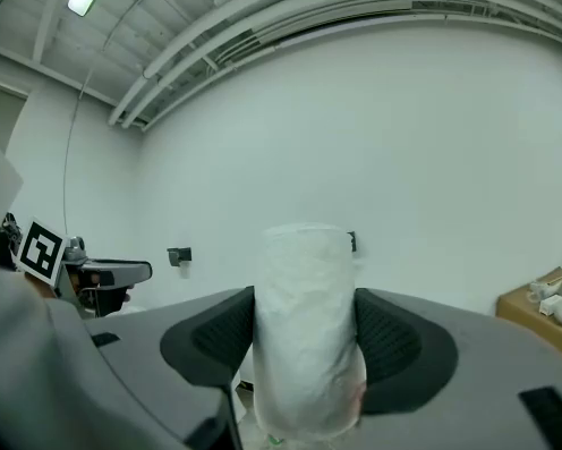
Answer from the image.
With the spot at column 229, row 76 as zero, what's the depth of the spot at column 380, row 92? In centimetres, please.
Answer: -52.1 centimeters
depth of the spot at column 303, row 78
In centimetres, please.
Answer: 91.5 centimeters
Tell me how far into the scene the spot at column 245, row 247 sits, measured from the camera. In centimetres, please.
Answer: 108.6 centimeters
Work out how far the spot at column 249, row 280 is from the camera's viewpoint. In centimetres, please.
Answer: 107.2 centimeters
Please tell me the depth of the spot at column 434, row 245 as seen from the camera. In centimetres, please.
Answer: 63.1 centimeters
